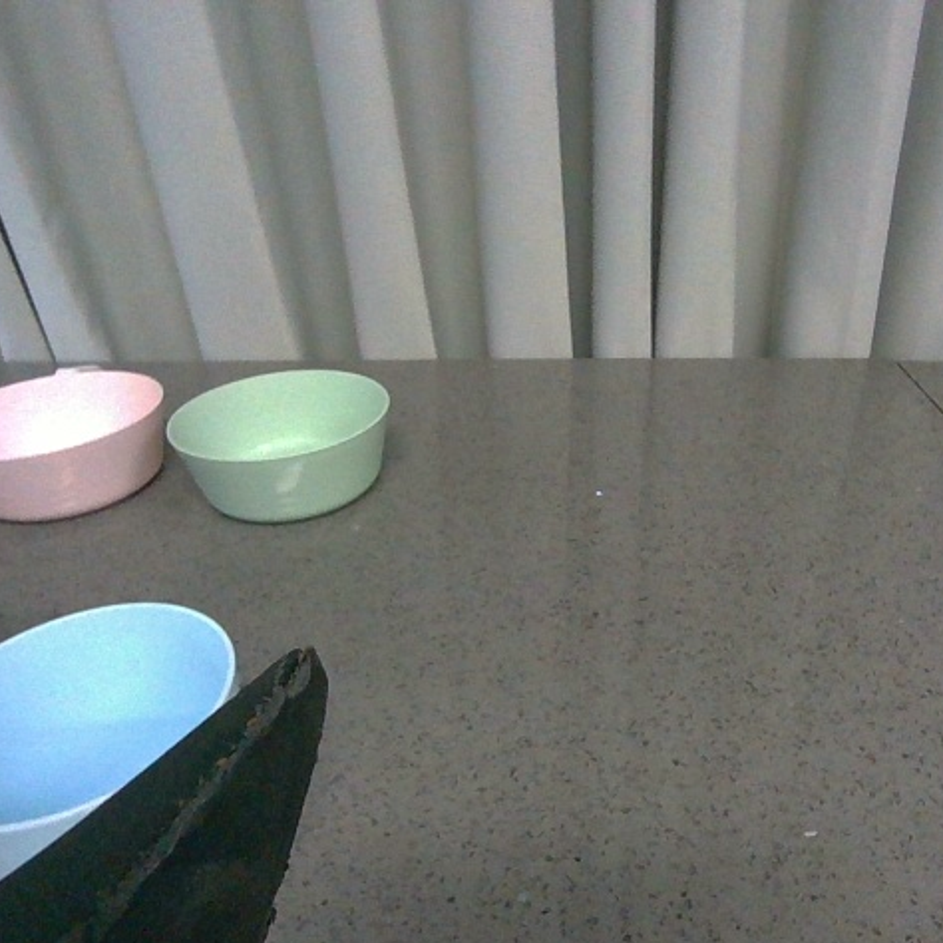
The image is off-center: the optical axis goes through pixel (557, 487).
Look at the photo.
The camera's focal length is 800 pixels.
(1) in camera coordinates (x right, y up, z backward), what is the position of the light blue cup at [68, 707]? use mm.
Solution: (-147, -66, -236)
